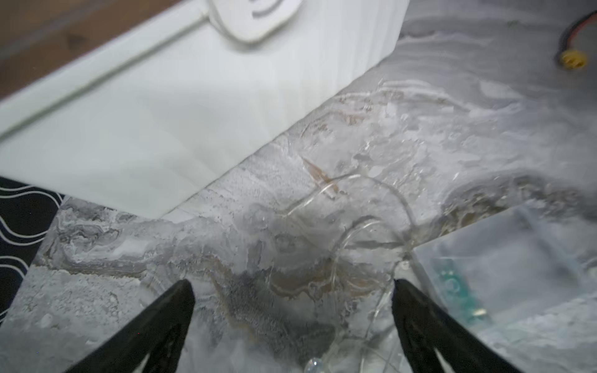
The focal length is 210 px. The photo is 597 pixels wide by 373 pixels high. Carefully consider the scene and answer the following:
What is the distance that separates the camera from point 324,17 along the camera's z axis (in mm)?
141

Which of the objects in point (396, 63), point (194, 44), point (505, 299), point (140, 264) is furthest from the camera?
point (396, 63)

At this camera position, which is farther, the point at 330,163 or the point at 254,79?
the point at 330,163

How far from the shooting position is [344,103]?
0.742ft

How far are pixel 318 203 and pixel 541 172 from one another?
0.576 ft

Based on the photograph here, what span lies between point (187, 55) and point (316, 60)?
9.8 cm

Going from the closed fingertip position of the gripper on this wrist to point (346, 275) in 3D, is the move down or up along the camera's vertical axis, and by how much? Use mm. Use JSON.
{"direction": "down", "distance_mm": 19}

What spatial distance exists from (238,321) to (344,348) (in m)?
0.077

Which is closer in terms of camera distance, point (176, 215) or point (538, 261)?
point (538, 261)

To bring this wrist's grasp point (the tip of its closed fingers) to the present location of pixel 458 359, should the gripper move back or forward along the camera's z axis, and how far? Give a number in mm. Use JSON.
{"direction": "back", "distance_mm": 35}

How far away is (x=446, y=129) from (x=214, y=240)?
0.759ft

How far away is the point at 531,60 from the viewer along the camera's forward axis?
0.687ft

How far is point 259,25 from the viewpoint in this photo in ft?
0.351

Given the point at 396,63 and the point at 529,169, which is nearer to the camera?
the point at 529,169

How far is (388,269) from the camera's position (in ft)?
0.500

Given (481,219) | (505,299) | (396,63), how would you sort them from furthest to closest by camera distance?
(396,63) > (481,219) > (505,299)

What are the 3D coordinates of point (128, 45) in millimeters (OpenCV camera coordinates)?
(-72, -53, 90)

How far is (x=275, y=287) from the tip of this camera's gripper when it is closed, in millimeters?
73

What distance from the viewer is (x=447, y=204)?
165 mm

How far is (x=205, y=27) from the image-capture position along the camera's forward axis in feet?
0.338

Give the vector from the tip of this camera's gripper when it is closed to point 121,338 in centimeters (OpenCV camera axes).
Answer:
(-5.3, -0.4, -3.2)

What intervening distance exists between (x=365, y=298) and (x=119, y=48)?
191mm

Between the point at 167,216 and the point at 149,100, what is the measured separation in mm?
125

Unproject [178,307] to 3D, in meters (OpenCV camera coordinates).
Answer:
(-0.048, 0.051, 0.086)

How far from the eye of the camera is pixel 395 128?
20.3cm

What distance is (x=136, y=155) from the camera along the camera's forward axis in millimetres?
133

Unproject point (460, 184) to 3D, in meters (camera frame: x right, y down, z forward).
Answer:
(0.135, 0.006, 0.170)
